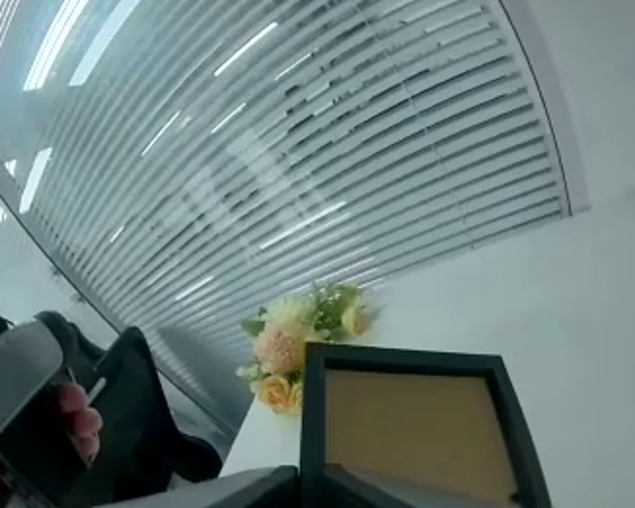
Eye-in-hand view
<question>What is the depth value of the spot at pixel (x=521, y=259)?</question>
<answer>34.0cm</answer>
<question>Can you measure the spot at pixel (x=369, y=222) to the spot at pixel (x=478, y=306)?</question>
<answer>22.4cm</answer>
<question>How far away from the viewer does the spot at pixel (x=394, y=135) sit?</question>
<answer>41.9cm</answer>
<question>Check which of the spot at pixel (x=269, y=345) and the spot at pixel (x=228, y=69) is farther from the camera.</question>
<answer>the spot at pixel (x=228, y=69)</answer>
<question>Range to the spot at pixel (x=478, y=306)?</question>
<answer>31.3cm</answer>
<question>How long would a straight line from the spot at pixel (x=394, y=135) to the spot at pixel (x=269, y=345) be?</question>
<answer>33.9cm</answer>
